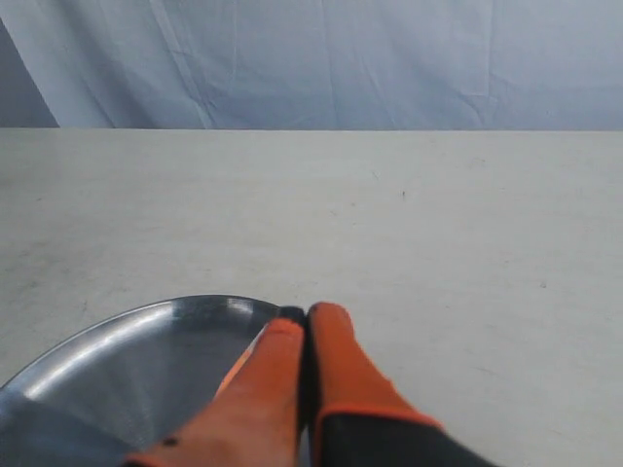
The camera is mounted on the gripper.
nearer the camera? pixel x=46, y=141 or pixel x=72, y=197
Reply in plain English.
=> Going with pixel x=72, y=197.
nearer the camera? pixel x=284, y=269 or pixel x=455, y=158
Reply in plain English.
=> Going with pixel x=284, y=269.
nearer the camera? pixel x=541, y=264 or pixel x=421, y=121
Reply in plain English.
=> Going with pixel x=541, y=264.
distance from camera to pixel x=461, y=273? Reply in plain English.
=> I'd estimate 39.6cm.
I'm wondering how far pixel x=421, y=121 is from pixel x=461, y=273. Reply in plain English.
=> Approximately 44.2cm.
